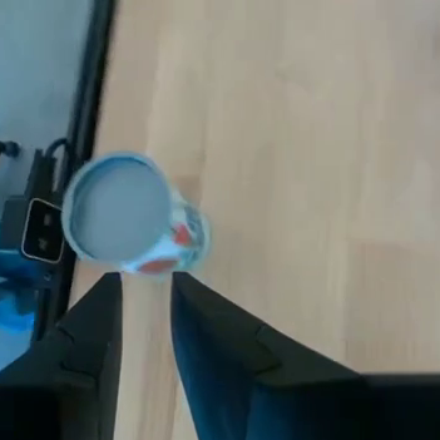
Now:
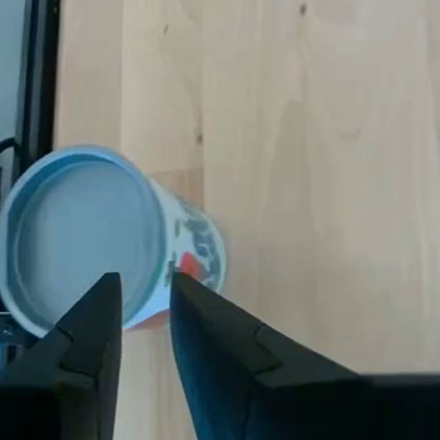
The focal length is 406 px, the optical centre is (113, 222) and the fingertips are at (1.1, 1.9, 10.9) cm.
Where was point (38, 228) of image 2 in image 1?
[89, 207]
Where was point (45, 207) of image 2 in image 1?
[95, 192]
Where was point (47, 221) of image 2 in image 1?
[95, 203]
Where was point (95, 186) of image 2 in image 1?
[133, 178]
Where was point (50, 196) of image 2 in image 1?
[99, 184]
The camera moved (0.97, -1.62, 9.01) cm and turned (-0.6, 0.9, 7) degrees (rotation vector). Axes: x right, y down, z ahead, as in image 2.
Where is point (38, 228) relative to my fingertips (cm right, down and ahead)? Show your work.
Match in image 1: (89, 207)
Lens distortion: small
With the camera's turn undone = (89, 207) rotated by (0.6, -0.9, -7) degrees = (81, 206)
Parallax in x = 81 − 38 = 43 px
Pixels from centre = 81 − 113 = -32 px
Depth = (focal length × move right − pixels from centre × move ahead) / parallax = (406 × 0.97 − (-32) × 9.01) / 43 = (393.82 − (-288.32)) / 43 = 682.14 / 43 = 15.9 cm
Right of the camera = (x − centre x) × depth / focal length = (38 − 113) × 15.9 / 406 = -2.9 cm
Down from the camera = (y − centre y) × depth / focal length = (228 − 222) × 15.9 / 406 = 0.2 cm
Offset = (right, down, depth) − fingertips = (-2.9, 0.2, 15.9) − (1.1, 1.9, 10.9) = (-4.0, -1.7, 5.0) cm
Between the fingers? no
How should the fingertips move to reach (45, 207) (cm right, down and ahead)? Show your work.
Match in image 1: (95, 192)
Lens distortion: small
With the camera's turn undone = (95, 192) rotated by (0.6, -0.9, -7) degrees = (85, 191)
Parallax in x = 85 − 45 = 40 px
Pixels from centre = 85 − 113 = -28 px
Depth = (focal length × move right − pixels from centre × move ahead) / parallax = (406 × 0.97 − (-28) × 9.01) / 40 = (393.82 − (-252.28)) / 40 = 646.1 / 40 = 16.2 cm
Right of the camera = (x − centre x) × depth / focal length = (45 − 113) × 16.2 / 406 = -2.7 cm
Down from the camera = (y − centre y) × depth / focal length = (207 − 222) × 16.2 / 406 = -0.6 cm
Offset = (right, down, depth) − fingertips = (-2.7, -0.6, 16.2) − (1.1, 1.9, 10.9) = (-3.8, -2.5, 5.3) cm
Between the fingers? no
